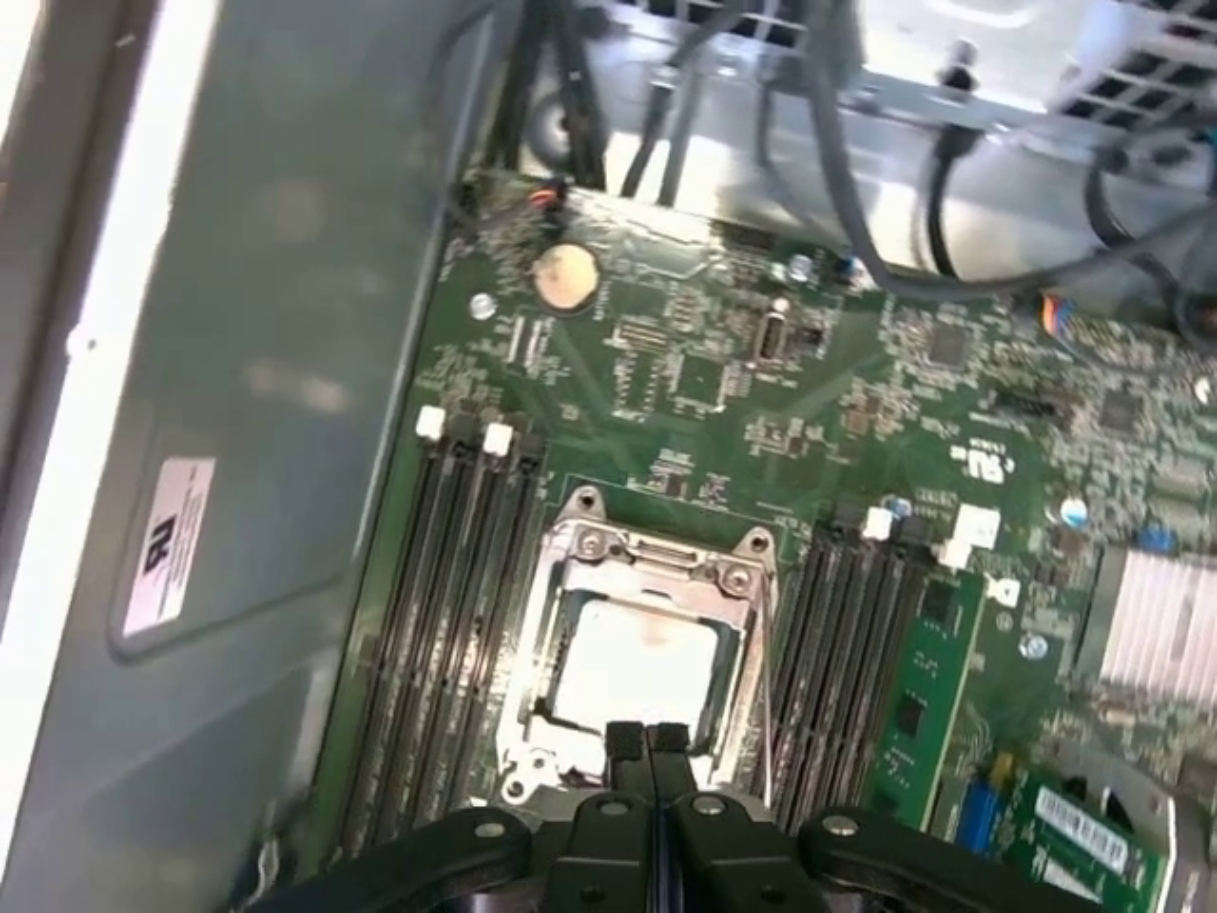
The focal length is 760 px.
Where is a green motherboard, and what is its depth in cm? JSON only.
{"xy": [708, 371], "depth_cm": 23.8}
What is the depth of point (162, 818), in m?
0.153
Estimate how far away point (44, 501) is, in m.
0.090
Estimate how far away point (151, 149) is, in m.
0.090
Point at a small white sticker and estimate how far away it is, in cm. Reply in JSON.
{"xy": [179, 503], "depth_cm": 12.8}
